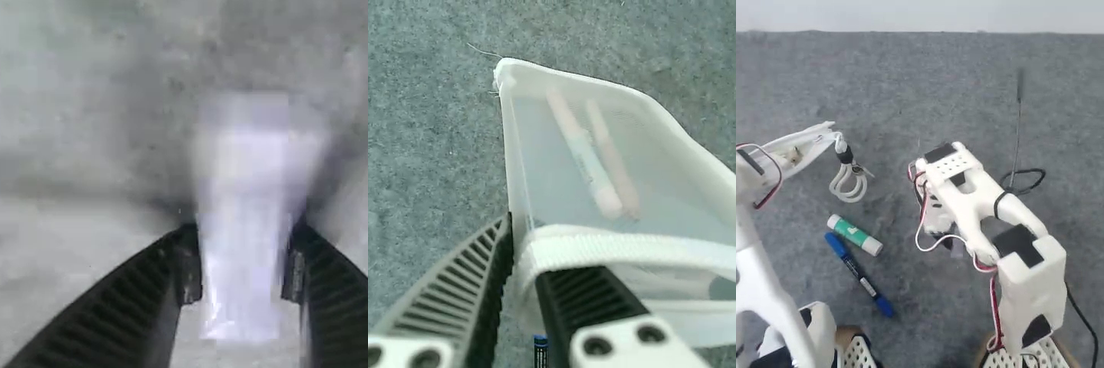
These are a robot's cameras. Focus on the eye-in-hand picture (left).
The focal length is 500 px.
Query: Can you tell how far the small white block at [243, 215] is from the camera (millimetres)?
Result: Depth: 116 millimetres.
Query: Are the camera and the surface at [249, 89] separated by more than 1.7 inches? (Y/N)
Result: Y
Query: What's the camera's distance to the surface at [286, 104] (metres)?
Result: The surface at [286, 104] sits about 0.100 metres away.
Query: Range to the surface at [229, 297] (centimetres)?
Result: The camera is 13.5 centimetres from the surface at [229, 297].
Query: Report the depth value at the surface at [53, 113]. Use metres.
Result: Roughly 0.097 metres.
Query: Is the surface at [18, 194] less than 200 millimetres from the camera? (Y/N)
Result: Y
